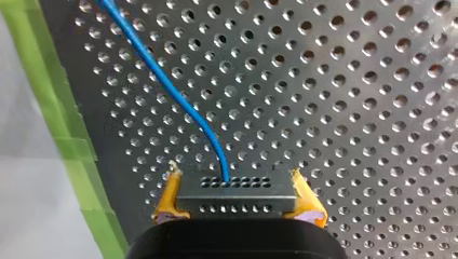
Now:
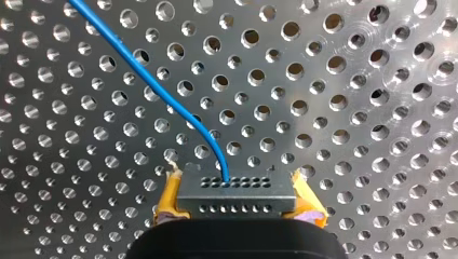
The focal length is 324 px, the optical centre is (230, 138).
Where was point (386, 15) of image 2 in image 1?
out of view
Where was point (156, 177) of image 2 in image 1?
[240, 107]
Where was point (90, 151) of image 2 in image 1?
[189, 84]
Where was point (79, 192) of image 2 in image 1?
[176, 119]
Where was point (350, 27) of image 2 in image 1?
out of view
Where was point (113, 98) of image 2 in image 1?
[214, 39]
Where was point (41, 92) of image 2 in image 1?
[155, 34]
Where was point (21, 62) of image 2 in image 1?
[142, 8]
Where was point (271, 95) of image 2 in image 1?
[346, 36]
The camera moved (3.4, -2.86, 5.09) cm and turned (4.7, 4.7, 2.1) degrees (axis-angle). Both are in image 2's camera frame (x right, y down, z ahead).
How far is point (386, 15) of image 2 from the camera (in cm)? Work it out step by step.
In image 1: out of view, so can't triangulate
Estimated depth ≈ 15.2 cm
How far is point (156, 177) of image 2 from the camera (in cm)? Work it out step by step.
In image 1: (240, 107)
Lens distortion: small
With the camera's turn undone = (240, 107) rotated by (-4.7, -4.7, -2.1) degrees = (213, 134)
Shift in x = 213 - 156 = 57 px
Pixels from centre = 213 - 230 = -17 px
Depth = (focal length * move right - pixels from centre * move ahead) / shift = (324 * 3.4 - (-17) * 5.09) / 57 = (1101.6 - (-86.53)) / 57 = 1188.13 / 57 = 20.8 cm
